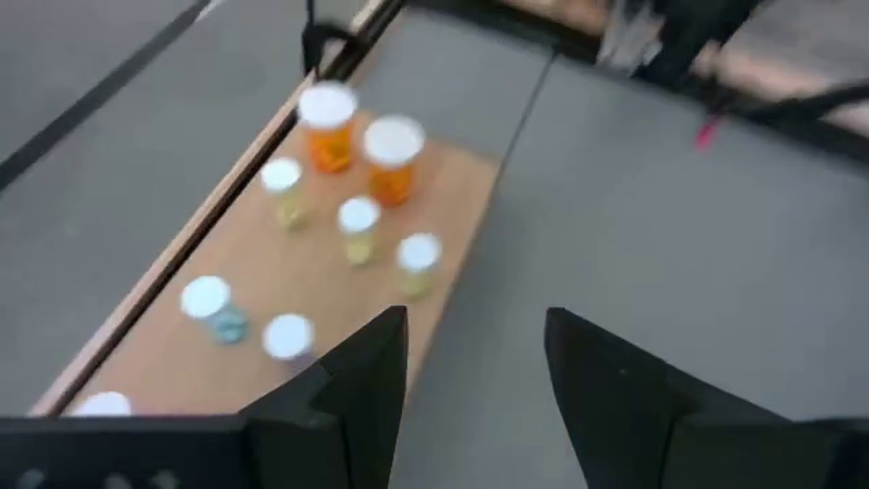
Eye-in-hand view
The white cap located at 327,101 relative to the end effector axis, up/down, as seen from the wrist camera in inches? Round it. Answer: 2 inches up
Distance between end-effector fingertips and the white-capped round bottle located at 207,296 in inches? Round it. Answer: 9 inches
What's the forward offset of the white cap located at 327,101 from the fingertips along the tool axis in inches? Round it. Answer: 10 inches
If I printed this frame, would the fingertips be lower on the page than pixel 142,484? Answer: No
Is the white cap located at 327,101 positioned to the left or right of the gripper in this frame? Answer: Left
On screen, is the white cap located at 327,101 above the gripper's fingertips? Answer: Yes
